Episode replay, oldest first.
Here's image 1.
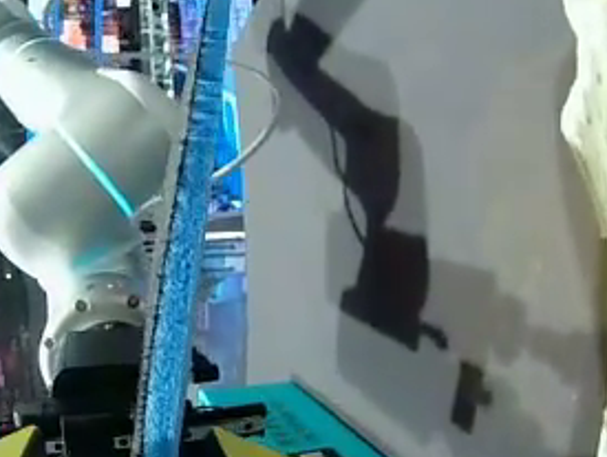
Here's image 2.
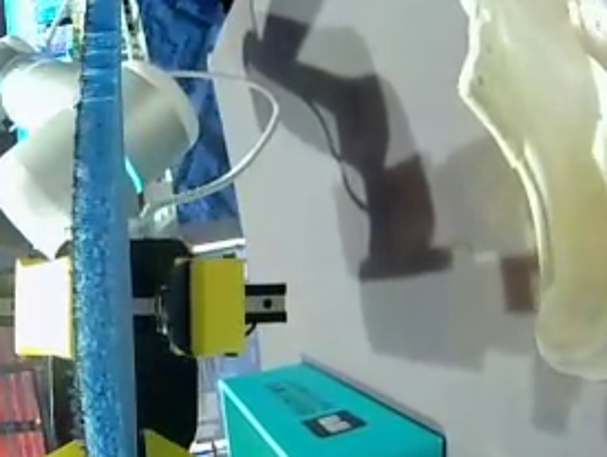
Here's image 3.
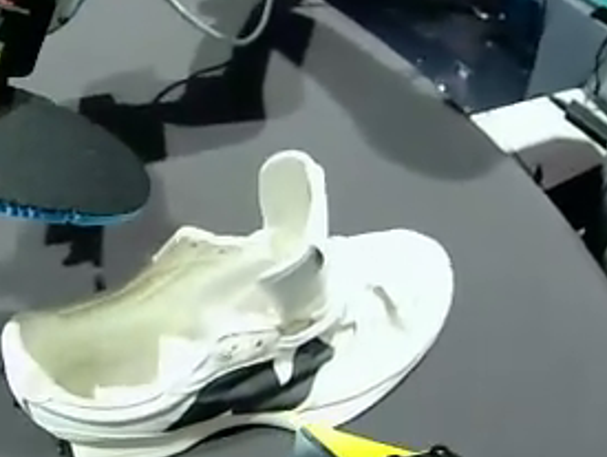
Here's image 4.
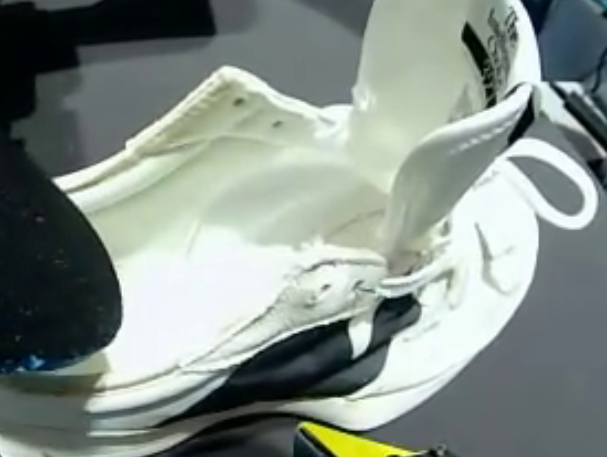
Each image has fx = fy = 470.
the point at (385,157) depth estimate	16.2 cm.
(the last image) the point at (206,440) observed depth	18.2 cm.
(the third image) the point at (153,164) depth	44.8 cm.
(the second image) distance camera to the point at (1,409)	483.8 cm.
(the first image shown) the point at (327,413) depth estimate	54.6 cm.
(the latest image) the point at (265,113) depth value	14.1 cm.
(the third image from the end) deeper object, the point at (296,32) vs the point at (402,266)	The point at (296,32).
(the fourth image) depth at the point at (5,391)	10.1 cm.
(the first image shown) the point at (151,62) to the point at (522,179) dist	238.9 cm.
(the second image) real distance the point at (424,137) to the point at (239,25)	49.7 cm.
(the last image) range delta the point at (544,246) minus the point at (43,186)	19.6 cm.
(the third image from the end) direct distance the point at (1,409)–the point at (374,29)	644.6 cm.
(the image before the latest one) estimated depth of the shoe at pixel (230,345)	20.9 cm.
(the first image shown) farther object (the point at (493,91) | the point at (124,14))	The point at (124,14).
